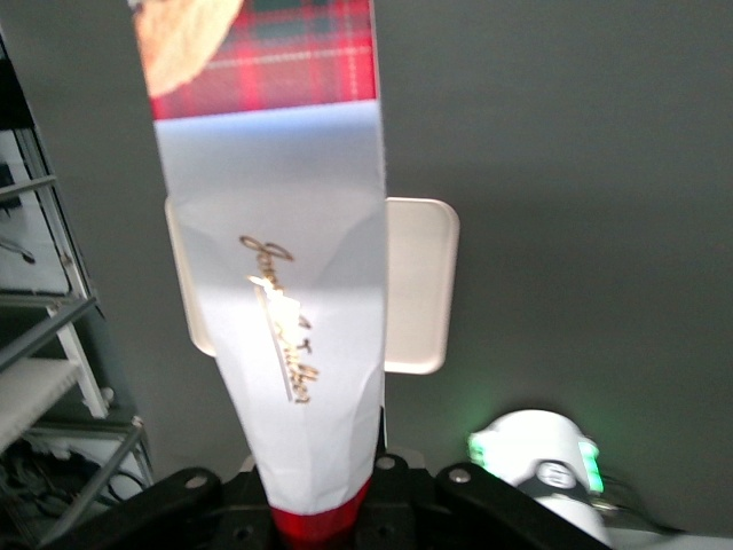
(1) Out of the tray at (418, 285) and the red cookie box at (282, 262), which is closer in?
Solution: the red cookie box
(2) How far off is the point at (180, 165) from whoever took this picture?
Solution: 0.065 m
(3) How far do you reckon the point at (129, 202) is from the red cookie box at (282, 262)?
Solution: 0.557 m
